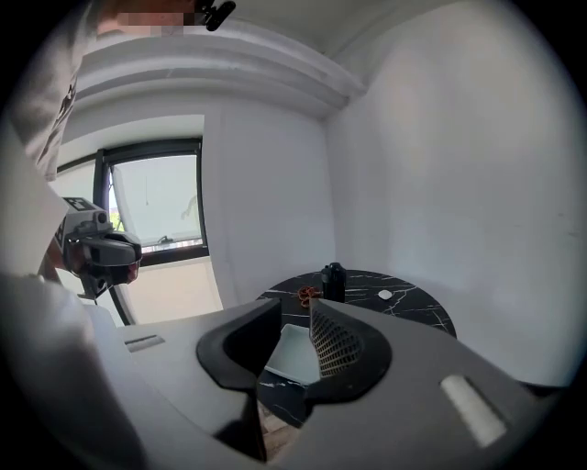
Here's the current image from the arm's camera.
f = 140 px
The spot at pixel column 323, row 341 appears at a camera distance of 8.4 centimetres.
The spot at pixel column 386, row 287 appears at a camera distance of 58.0 centimetres.
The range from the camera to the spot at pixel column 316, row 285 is 70.9 centimetres.
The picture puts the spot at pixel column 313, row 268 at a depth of 119.3 centimetres.
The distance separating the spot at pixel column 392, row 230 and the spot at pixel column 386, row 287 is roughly 42.1 centimetres.
